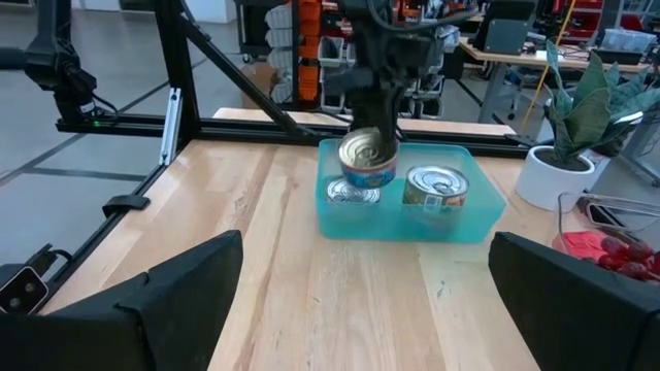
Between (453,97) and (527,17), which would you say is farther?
(453,97)

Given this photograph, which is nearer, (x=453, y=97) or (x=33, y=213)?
(x=33, y=213)

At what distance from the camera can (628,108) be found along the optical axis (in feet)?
1.47

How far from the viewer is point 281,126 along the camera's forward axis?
0.68 m

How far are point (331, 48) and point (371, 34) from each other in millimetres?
2127

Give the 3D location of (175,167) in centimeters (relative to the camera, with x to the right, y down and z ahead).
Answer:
(-27.9, -3.5, 59.5)

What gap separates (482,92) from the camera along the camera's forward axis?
11.322 ft

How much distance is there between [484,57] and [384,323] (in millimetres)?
1999

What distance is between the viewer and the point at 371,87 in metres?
0.43

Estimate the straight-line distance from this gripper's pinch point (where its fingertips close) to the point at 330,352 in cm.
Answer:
25.7

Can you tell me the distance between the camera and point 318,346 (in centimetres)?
32.7

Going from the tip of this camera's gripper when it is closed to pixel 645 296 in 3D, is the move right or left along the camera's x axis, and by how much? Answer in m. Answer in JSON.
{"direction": "right", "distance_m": 0.049}

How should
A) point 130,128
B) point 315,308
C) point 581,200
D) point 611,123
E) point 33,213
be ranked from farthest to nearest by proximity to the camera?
1. point 33,213
2. point 130,128
3. point 581,200
4. point 611,123
5. point 315,308

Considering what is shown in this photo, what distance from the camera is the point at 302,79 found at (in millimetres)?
2518

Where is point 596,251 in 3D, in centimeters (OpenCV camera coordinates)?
(29.4, 7.2, 36.5)

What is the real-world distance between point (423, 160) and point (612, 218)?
27.8cm

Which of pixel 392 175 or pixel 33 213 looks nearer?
pixel 392 175

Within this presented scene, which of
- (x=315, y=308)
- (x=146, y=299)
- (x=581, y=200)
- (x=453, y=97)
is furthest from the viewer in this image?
(x=453, y=97)

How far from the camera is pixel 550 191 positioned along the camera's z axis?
52.1 centimetres

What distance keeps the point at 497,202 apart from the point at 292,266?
28.1 cm

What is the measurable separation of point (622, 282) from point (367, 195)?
39.8 cm

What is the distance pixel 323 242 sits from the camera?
17.74 inches

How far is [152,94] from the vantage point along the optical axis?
9.848ft

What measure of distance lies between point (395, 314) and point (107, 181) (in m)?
2.17

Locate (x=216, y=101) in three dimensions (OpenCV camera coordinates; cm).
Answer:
(-100.3, -74.2, 288.2)

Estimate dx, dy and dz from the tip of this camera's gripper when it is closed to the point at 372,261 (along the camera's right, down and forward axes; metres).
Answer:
(0.042, 0.077, 0.318)

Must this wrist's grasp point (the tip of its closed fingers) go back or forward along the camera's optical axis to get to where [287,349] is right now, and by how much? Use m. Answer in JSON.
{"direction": "forward", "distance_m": 0.213}
